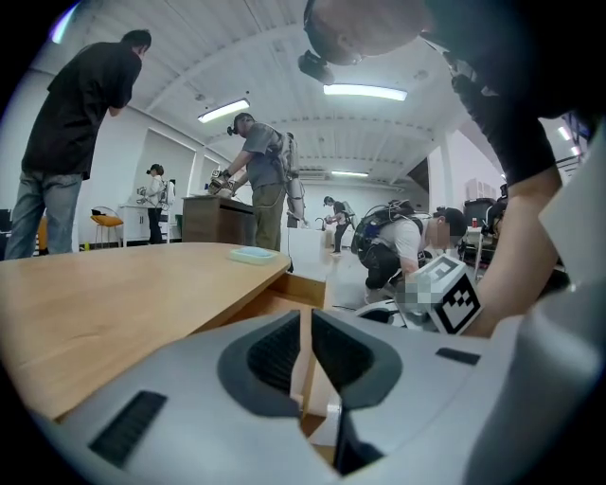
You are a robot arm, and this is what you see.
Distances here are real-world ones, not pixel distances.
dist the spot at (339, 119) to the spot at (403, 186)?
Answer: approximately 11.5 feet
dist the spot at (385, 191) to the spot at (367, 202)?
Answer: approximately 2.6 feet
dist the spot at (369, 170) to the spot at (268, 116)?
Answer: approximately 11.7 feet
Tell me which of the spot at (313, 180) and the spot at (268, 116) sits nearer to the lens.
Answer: the spot at (268, 116)
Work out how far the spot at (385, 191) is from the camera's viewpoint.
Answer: approximately 14.3 feet
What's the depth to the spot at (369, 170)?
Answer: approximately 13.9 feet
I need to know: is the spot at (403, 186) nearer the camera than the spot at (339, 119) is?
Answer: no
